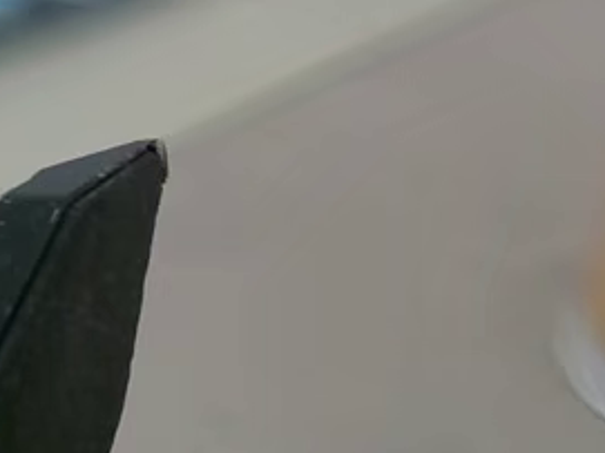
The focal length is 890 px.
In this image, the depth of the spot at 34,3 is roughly 42 cm.
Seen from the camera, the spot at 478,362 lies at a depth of 26 cm.
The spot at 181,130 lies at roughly 35 cm from the camera.
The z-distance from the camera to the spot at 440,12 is 40 cm.
